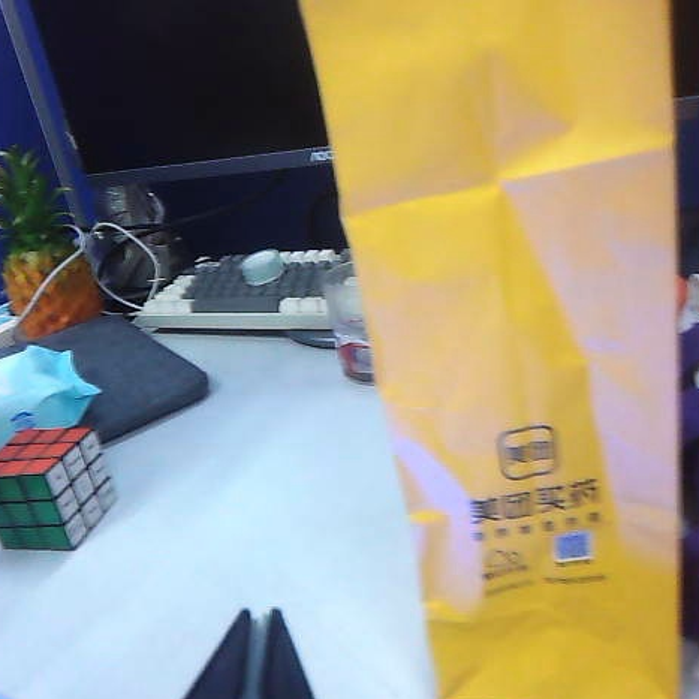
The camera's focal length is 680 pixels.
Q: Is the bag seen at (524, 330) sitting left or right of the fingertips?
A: Right.
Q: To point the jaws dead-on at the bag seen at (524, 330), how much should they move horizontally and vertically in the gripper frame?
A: Right: 2.8 inches; down: 1.0 inches.
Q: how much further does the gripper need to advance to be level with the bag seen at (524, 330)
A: 5.1 inches.
